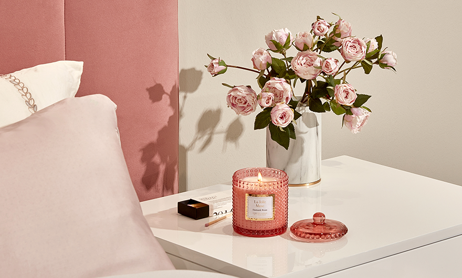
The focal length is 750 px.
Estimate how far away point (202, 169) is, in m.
1.59
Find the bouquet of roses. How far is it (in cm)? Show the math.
Location: (306, 73)
Edges: (227, 99), (392, 52)
Size in the image = √((392 − 227)² + (99 − 52)²) = 172 px
Real size ≈ 30.7 cm
Distance from the camera = focal length × real size / size in the image = 750 × 30.7 / 172 = 133.9 cm
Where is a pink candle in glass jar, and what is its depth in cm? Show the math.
Location: (260, 202)
Edges: (260, 236), (261, 167)
Size in the image = √((261 − 260)² + (236 − 167)²) = 69 px
Real size ≈ 10.8 cm
Distance from the camera = focal length × real size / size in the image = 750 × 10.8 / 69 = 117.4 cm
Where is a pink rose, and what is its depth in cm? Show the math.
Location: (306, 64)
Edges: (292, 60), (321, 70)
Size in the image = √((321 − 292)² + (70 − 60)²) = 31 px
Real size ≈ 5.3 cm
Distance from the camera = focal length × real size / size in the image = 750 × 5.3 / 31 = 128.2 cm
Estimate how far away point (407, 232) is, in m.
1.19
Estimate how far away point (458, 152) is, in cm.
188.4
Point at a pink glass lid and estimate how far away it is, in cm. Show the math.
Location: (318, 229)
Edges: (290, 230), (347, 228)
Size in the image = √((347 − 290)² + (230 − 228)²) = 57 px
Real size ≈ 8.9 cm
Distance from the camera = focal length × real size / size in the image = 750 × 8.9 / 57 = 117.1 cm
